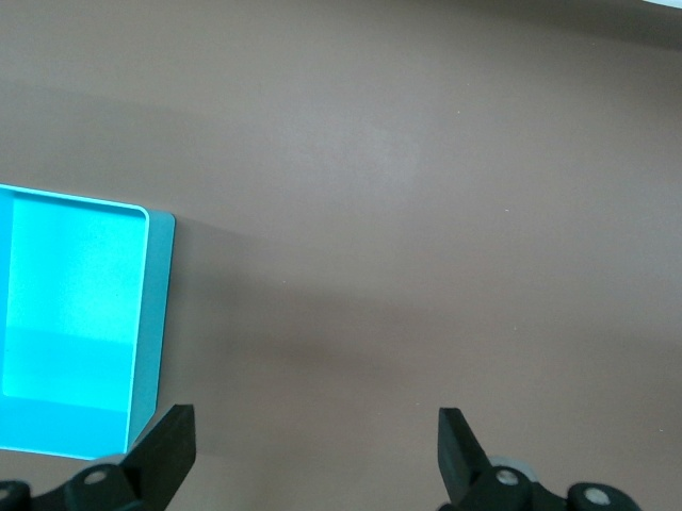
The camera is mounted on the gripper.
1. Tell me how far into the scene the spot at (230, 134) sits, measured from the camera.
That's 21.7 in.
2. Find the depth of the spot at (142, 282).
It's about 19.3 in away.
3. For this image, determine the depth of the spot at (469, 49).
Maybe 21.2 in.
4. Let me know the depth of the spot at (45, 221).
The camera is 22.3 in from the spot at (45, 221).
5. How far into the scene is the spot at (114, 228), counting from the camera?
Somewhere near 22.4 in.
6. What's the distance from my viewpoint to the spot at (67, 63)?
21.2 in, roughly.
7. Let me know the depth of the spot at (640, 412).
About 23.9 in.
